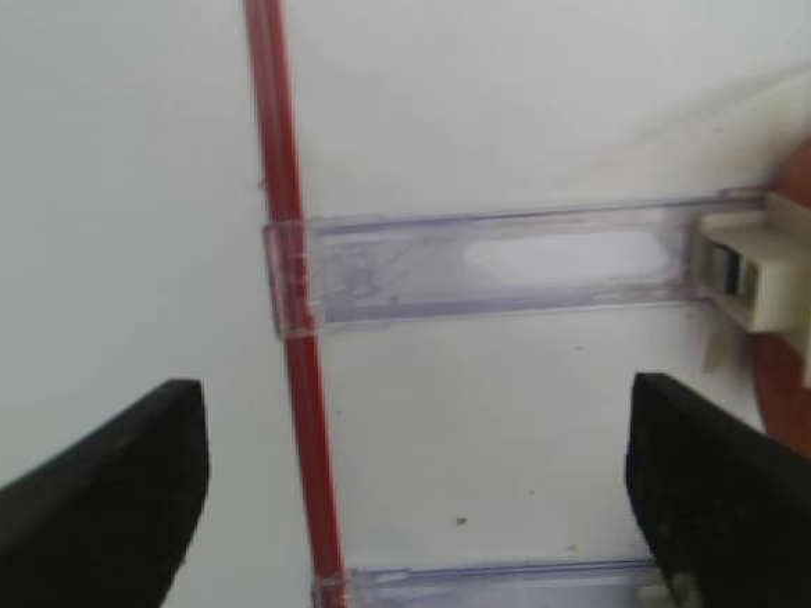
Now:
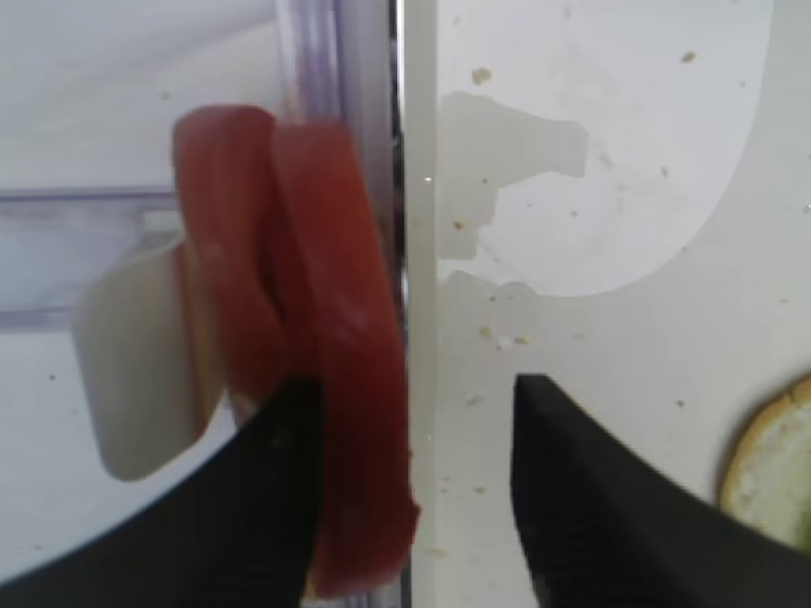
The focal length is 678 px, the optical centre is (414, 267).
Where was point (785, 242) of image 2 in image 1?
out of view
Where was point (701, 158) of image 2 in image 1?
out of view
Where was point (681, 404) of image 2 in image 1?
out of view
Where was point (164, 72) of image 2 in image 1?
[719, 113]
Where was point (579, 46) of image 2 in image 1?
out of view
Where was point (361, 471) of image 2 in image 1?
out of view
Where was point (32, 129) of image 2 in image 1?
[615, 160]
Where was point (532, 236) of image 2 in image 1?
out of view
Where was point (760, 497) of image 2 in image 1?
out of view
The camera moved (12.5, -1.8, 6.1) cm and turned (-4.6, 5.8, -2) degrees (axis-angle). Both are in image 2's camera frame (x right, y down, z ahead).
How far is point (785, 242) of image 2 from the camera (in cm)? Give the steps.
In image 1: out of view, so can't triangulate
Depth ≈ 16.5 cm
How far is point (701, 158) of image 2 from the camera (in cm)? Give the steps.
In image 1: out of view, so can't triangulate
Depth ≈ 15.6 cm
